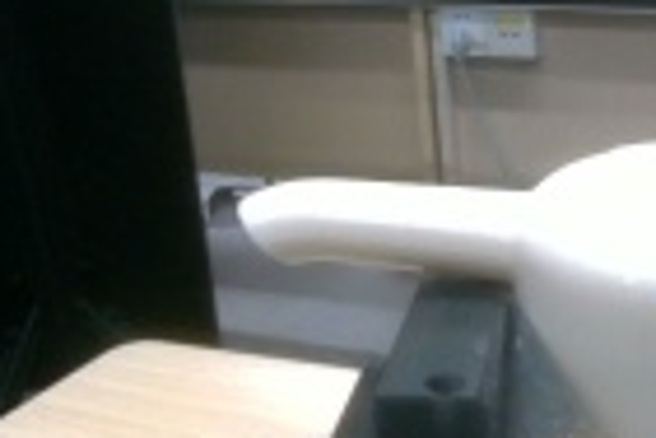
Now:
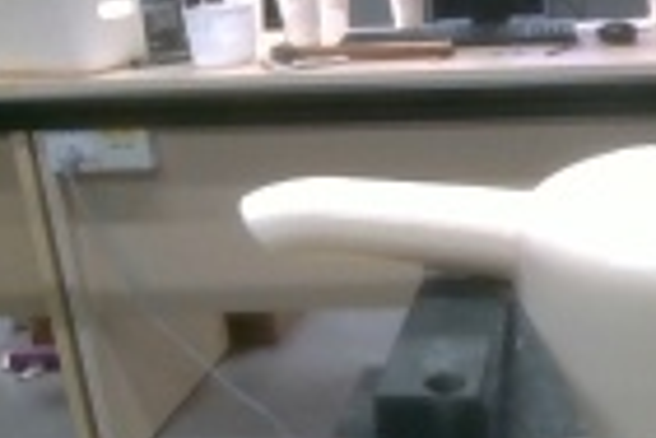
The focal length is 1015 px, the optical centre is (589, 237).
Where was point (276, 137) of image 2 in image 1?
[654, 36]
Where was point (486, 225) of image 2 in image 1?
moved
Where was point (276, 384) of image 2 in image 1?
hidden
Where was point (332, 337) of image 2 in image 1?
out of view
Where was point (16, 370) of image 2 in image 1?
hidden
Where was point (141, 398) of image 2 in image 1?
hidden
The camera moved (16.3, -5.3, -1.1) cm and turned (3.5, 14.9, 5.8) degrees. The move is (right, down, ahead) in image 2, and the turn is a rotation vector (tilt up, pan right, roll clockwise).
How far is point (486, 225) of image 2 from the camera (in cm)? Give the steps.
Match in image 1: it moved, so can't triangulate
Estimated depth ≈ 9.0 cm
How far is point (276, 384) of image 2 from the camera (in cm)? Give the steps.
Match in image 1: hidden, so can't triangulate
Estimated depth ≈ 223.6 cm
